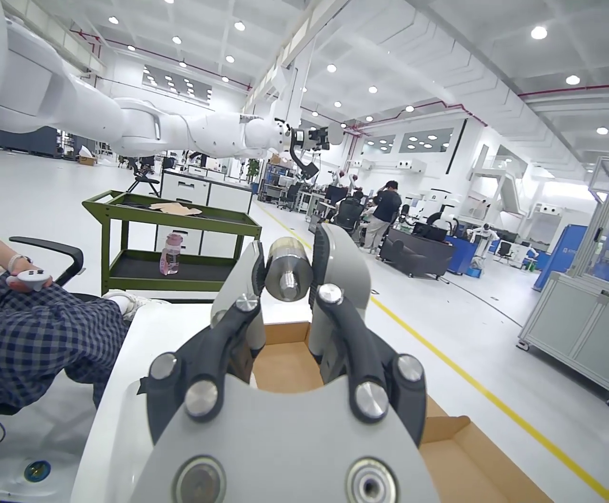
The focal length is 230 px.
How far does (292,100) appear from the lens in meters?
4.114

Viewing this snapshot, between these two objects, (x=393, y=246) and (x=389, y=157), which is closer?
(x=393, y=246)

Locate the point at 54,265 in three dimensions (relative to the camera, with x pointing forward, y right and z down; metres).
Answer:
(1.619, -1.835, 0.178)

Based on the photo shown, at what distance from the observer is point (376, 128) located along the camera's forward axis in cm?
601.3

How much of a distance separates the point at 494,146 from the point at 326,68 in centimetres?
377.5

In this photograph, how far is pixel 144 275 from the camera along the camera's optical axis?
109.7 cm

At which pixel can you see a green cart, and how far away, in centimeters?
(171, 218), 94.5 centimeters

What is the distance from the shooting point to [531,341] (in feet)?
5.884

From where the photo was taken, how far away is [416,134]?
5.527m

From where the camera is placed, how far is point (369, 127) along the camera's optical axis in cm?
600.6

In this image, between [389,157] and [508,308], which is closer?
[508,308]

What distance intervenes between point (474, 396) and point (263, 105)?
6.849m

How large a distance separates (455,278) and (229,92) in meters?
7.107

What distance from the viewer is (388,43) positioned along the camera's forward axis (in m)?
2.752

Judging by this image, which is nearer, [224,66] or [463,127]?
[463,127]

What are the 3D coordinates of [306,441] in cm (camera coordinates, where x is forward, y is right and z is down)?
(4.9, 0.2, 4.6)

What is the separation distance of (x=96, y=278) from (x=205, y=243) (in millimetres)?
823

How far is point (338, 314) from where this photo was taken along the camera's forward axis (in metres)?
0.083
